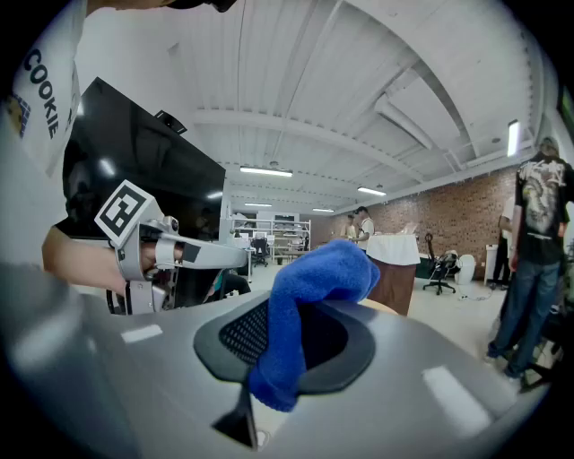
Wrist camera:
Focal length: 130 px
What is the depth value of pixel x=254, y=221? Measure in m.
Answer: 4.928
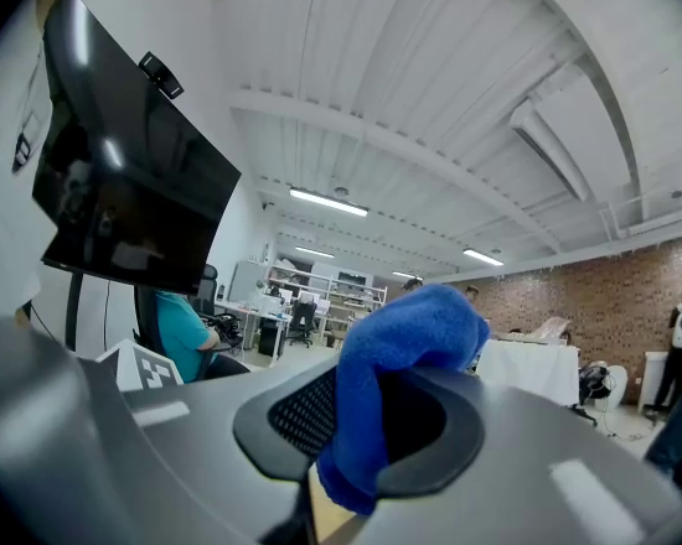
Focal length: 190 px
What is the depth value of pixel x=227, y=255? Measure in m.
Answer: 2.738
